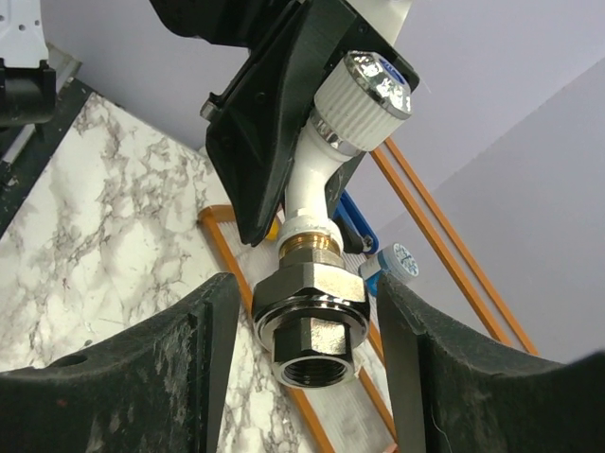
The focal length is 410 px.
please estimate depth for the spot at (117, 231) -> 567mm
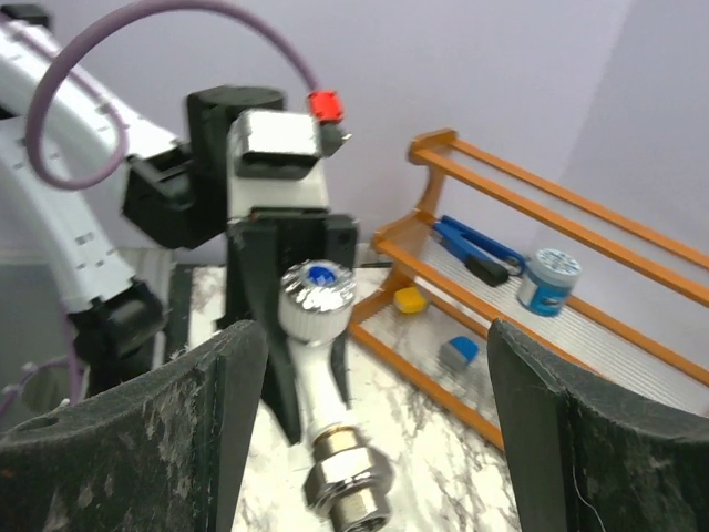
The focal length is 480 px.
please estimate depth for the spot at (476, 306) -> 605mm
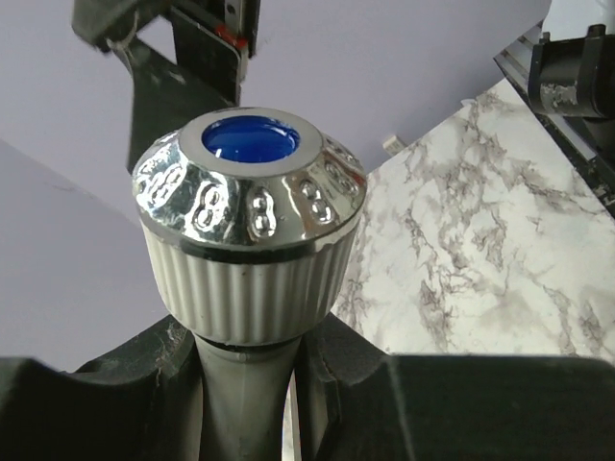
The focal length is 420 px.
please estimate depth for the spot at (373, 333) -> 560mm
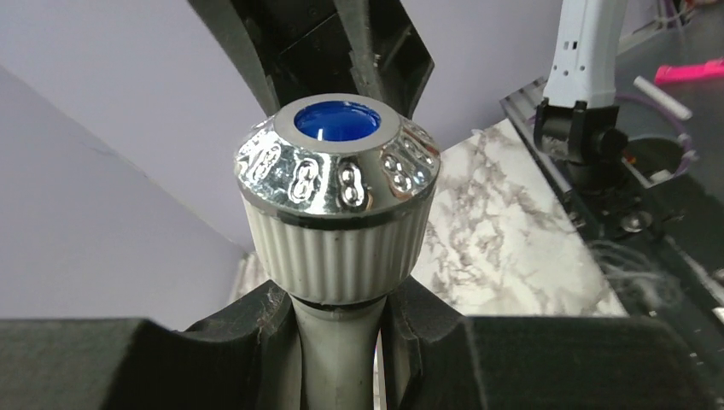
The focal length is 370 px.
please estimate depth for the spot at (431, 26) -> 674mm
